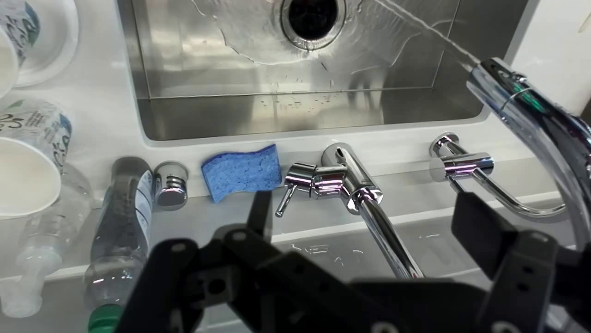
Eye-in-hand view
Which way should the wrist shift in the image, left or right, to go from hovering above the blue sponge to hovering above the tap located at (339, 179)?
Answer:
right
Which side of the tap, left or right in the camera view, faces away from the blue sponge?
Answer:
right
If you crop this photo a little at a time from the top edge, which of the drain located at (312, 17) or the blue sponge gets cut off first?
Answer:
the drain
